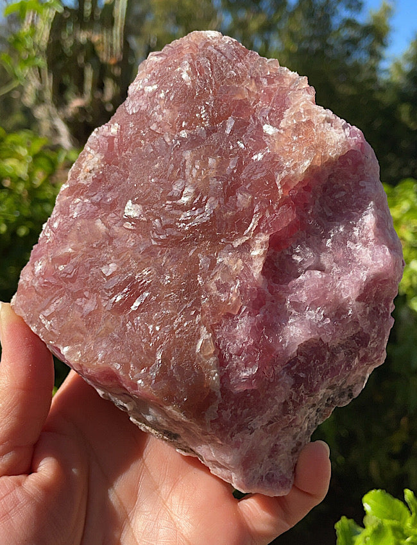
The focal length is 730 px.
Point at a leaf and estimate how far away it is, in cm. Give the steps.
Pixel: (385, 507)
Endpoints: (363, 497), (409, 517)
Size in pixels = sqrt((409 - 363)^2 + (517 - 497)^2) = 50 px
Actual size ≈ 3.0 cm
Distance = focal length * actual size / size in pixels = 730 * 3.0 / 50 = 43.8 cm
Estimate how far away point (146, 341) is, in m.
0.365
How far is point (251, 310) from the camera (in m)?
0.369
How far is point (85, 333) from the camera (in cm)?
37.4
